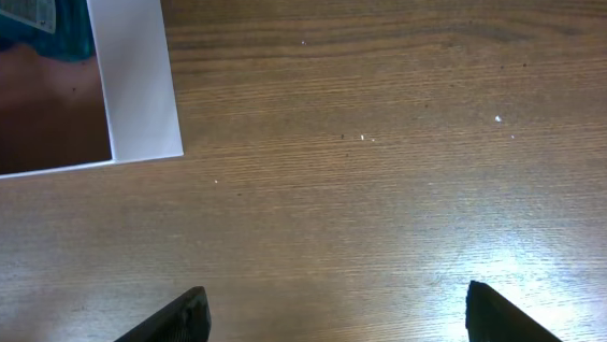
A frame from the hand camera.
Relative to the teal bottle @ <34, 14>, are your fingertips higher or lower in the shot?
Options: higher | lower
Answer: lower
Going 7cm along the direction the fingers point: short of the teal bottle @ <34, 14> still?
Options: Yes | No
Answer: Yes
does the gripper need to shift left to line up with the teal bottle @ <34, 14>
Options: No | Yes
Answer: Yes
